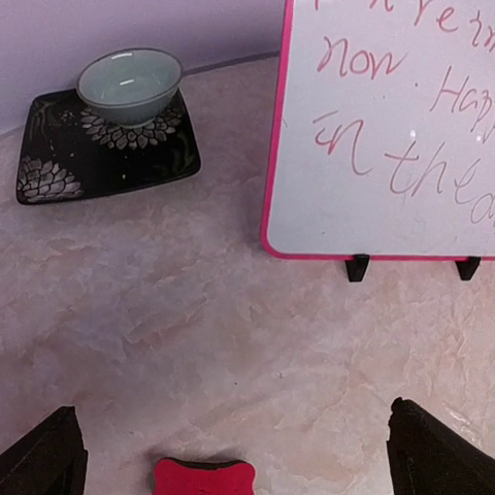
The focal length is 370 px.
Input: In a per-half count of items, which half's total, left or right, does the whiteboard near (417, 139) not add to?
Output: left
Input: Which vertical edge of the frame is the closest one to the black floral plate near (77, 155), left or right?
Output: left
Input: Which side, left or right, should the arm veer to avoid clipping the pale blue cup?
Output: right
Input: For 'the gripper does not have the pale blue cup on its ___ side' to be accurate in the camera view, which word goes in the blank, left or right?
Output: right
